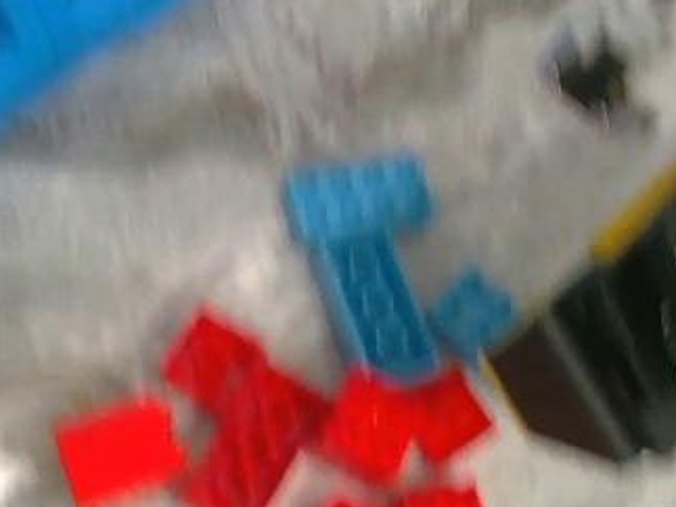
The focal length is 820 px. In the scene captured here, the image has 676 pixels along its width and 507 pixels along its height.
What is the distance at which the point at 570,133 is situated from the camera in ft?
1.428

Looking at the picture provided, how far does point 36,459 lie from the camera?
1.009 feet

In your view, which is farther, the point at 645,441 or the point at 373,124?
the point at 373,124

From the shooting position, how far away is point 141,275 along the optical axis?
1.141 feet

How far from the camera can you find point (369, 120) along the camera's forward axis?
0.409 meters

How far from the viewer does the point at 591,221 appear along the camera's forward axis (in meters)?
0.416

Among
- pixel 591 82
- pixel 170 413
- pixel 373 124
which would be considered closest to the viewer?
pixel 591 82

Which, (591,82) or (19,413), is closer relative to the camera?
(591,82)

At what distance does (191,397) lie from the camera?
0.318 metres

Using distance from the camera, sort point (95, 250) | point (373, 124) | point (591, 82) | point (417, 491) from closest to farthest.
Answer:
point (591, 82) → point (417, 491) → point (95, 250) → point (373, 124)

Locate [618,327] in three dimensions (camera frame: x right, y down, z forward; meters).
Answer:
(0.080, 0.021, 0.244)

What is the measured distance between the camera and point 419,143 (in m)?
0.410

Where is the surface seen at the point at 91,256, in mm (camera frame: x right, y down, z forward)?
(-106, 1, 345)

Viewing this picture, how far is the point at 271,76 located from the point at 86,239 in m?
0.125

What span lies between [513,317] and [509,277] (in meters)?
0.036

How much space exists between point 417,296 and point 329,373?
0.184 ft

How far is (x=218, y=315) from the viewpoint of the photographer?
0.349m

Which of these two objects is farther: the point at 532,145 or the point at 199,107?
the point at 532,145

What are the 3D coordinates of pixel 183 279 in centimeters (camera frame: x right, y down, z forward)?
(-6.7, 1.1, 35.2)

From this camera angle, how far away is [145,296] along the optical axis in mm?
344

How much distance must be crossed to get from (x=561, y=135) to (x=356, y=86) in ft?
0.360

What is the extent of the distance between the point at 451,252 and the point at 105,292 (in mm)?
159
